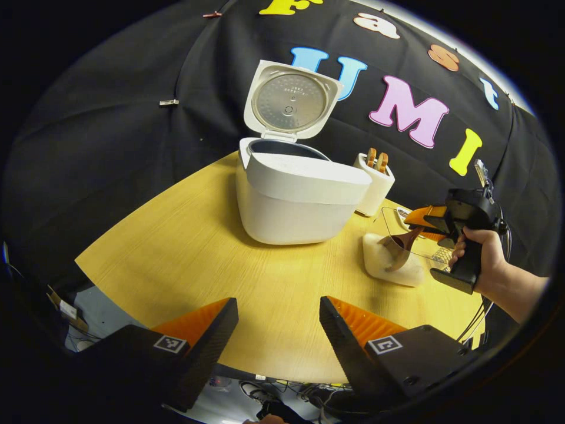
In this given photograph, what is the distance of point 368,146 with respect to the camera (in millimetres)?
694

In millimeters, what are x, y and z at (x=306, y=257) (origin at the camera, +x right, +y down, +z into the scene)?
(50, 105, 372)

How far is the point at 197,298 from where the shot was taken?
0.783 feet

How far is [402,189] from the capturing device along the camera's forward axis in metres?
0.739

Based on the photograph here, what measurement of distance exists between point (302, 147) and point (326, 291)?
403 mm

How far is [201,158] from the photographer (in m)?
0.836

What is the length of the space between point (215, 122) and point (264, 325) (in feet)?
2.843

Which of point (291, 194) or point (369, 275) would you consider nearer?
point (291, 194)

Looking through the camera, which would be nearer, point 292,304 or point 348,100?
point 292,304

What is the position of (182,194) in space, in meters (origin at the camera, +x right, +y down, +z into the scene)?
(-0.258, -0.053, 0.438)

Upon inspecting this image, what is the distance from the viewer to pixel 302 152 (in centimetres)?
48.5

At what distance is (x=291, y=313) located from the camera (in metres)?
0.259

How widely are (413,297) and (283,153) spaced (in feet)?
1.762

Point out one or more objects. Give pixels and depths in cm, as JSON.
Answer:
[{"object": "wooden table", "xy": [181, 259], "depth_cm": 28.9}, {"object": "rice cooker", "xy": [296, 200], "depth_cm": 27.8}]

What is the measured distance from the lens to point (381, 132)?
64.8cm

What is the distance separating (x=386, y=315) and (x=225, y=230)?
1.277ft

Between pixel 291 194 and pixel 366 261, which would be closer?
pixel 291 194

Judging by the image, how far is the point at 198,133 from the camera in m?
0.763
